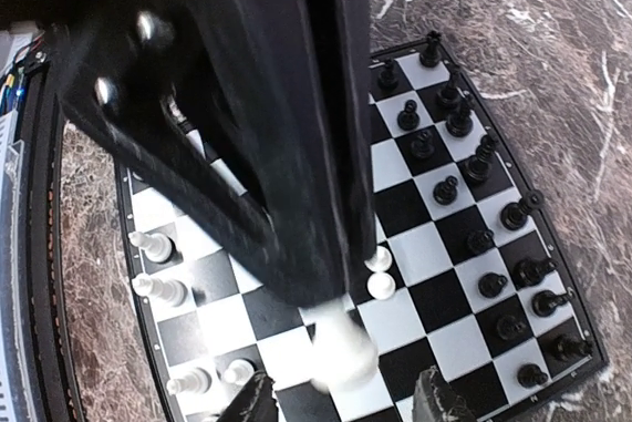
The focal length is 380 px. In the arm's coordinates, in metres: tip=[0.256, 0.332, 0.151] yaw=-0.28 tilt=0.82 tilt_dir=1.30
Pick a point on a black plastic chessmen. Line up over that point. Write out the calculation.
Black plastic chessmen: at (515, 213)
Going straight down, the gripper lands at: (350, 361)
Offset right in the picture ≈ 0.104 m
Offset up in the picture ≈ 0.084 m
Picture right, in the arm's axes = (cos(yaw), sin(yaw)) = (cos(-0.28), sin(-0.28)) = (0.961, -0.276)
Picture up, in the arm's axes = (-sin(yaw), cos(yaw)) = (0.276, 0.961)
Move = offset right × picture right + offset up × picture up = 0.104 × (0.961, -0.276) + 0.084 × (0.276, 0.961) = (0.123, 0.052) m
Goal = tip + move = (0.256, 0.332) + (0.123, 0.052) = (0.379, 0.384) m
Distance to move = √(0.123² + 0.052²) = 0.134 m
Lined up to begin with (within 0.02 m)? 0.134 ≥ 0.02, so no
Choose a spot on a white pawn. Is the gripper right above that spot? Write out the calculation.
White pawn: at (168, 290)
Going straight down, the gripper lands at: (350, 361)
Offset right in the picture ≈ -0.112 m
Offset up in the picture ≈ 0.039 m
Picture right, in the arm's axes = (cos(yaw), sin(yaw)) = (cos(-0.28), sin(-0.28)) = (0.961, -0.276)
Picture up, in the arm's axes = (-sin(yaw), cos(yaw)) = (0.276, 0.961)
Move = offset right × picture right + offset up × picture up = -0.112 × (0.961, -0.276) + 0.039 × (0.276, 0.961) = (-0.097, 0.068) m
Goal = tip + move = (0.256, 0.332) + (-0.097, 0.068) = (0.159, 0.400) m
Distance to move = √((-0.097)² + 0.068²) = 0.118 m
Lined up (within 0.02 m)? 0.118 ≥ 0.02, so no
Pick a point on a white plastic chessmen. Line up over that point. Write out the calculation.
White plastic chessmen: at (156, 245)
Going straight down, the gripper lands at: (350, 361)
Offset right in the picture ≈ -0.126 m
Offset up in the picture ≈ 0.068 m
Picture right, in the arm's axes = (cos(yaw), sin(yaw)) = (cos(-0.28), sin(-0.28)) = (0.961, -0.276)
Picture up, in the arm's axes = (-sin(yaw), cos(yaw)) = (0.276, 0.961)
Move = offset right × picture right + offset up × picture up = -0.126 × (0.961, -0.276) + 0.068 × (0.276, 0.961) = (-0.102, 0.100) m
Goal = tip + move = (0.256, 0.332) + (-0.102, 0.100) = (0.154, 0.432) m
Distance to move = √((-0.102)² + 0.100²) = 0.143 m
Lined up to begin with (within 0.02 m)? 0.143 ≥ 0.02, so no
